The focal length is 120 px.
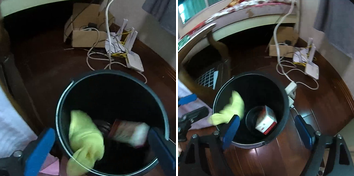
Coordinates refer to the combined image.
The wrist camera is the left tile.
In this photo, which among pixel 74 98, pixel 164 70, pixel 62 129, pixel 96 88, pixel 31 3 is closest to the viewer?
pixel 62 129

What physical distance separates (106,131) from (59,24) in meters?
0.874

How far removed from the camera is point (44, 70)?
0.593 m

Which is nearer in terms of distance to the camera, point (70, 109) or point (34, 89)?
point (70, 109)

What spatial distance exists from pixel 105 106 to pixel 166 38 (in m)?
0.586

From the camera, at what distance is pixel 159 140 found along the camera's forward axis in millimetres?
84

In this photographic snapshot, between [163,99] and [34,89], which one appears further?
[163,99]

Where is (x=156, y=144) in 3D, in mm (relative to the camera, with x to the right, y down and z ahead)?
(60, 50, 88)

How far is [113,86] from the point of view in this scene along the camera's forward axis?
0.322 m

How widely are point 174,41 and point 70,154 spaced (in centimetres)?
76.0

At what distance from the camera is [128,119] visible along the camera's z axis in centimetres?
37.2

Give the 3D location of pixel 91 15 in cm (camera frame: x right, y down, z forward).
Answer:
(1.8, -53.5, 78.9)

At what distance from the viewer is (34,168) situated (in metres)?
0.070

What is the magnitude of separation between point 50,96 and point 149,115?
0.400 m

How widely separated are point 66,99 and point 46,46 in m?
0.584

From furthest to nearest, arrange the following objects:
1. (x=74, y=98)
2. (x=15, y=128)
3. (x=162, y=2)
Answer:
(x=162, y=2)
(x=74, y=98)
(x=15, y=128)

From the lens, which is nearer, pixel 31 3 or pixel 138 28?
pixel 31 3

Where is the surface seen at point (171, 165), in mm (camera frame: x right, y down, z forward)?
(56, 53, 56)

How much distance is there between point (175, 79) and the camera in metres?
0.634

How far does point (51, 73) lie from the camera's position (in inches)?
23.10

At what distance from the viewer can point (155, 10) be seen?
44.0 cm

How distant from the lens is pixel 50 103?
1.625 ft

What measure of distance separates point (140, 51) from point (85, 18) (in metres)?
0.456
